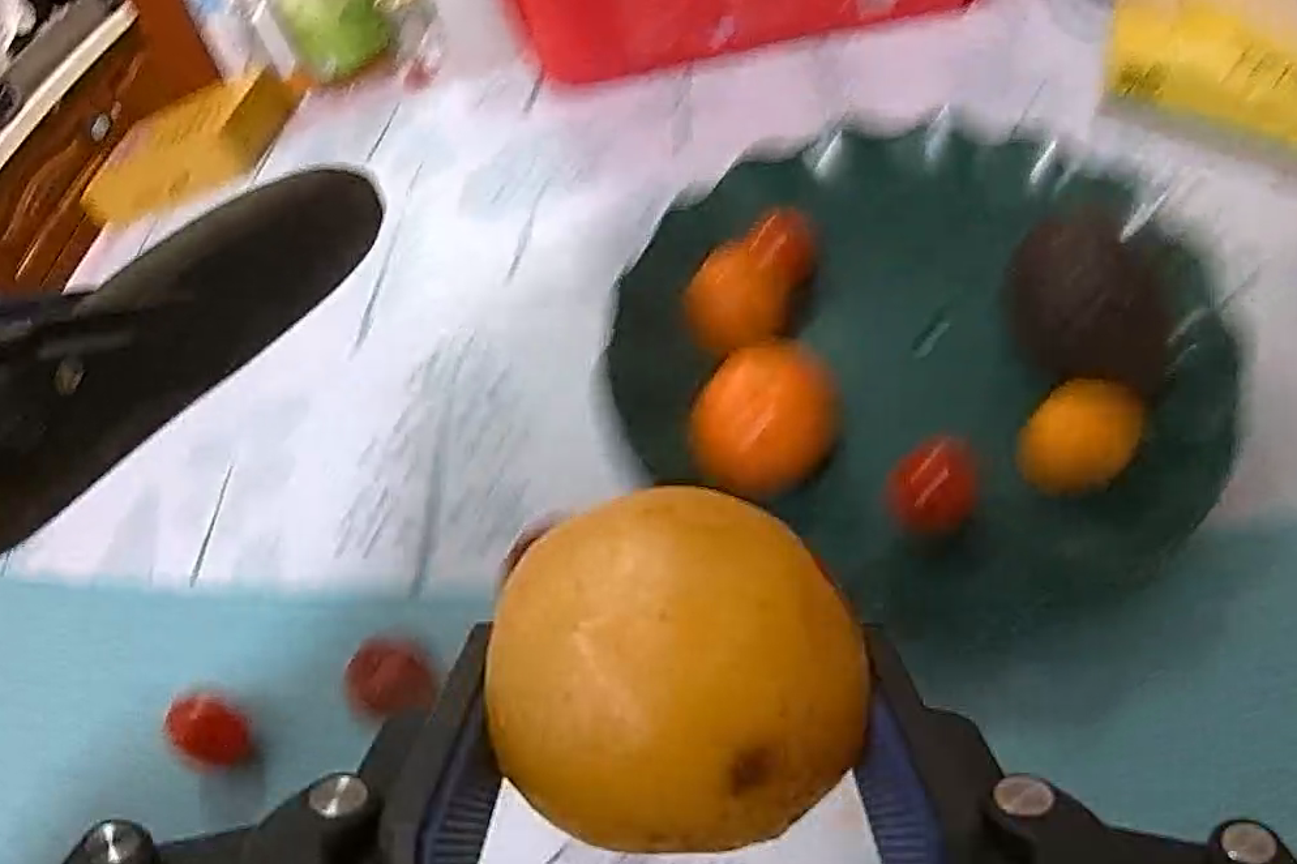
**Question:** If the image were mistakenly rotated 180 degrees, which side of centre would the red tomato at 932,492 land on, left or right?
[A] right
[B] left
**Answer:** B

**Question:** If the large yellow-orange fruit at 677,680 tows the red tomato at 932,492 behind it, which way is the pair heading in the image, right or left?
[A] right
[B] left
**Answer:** B

